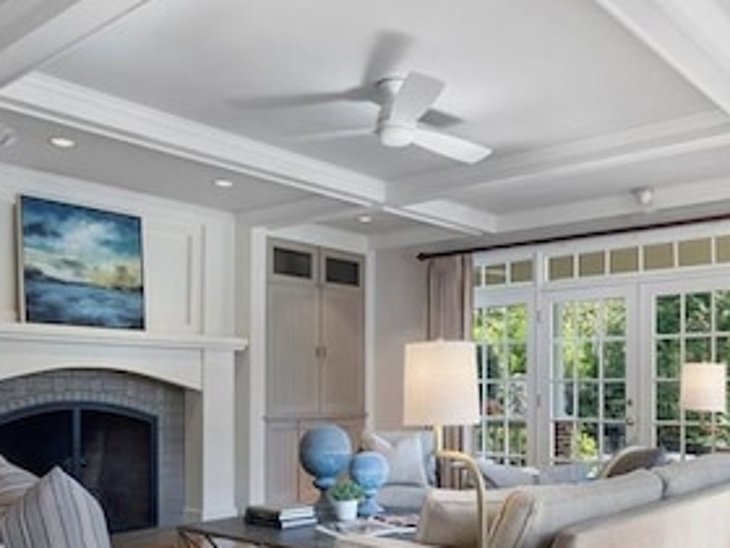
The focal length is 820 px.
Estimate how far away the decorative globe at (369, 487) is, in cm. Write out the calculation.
Opposite edges: (369, 449), (369, 516)
True size: about 33.4 cm
Apparent size = 516 - 449 = 67 px
Distance from the camera = focal length * true size / apparent size = 820 * 33.4 / 67 = 408.8 cm
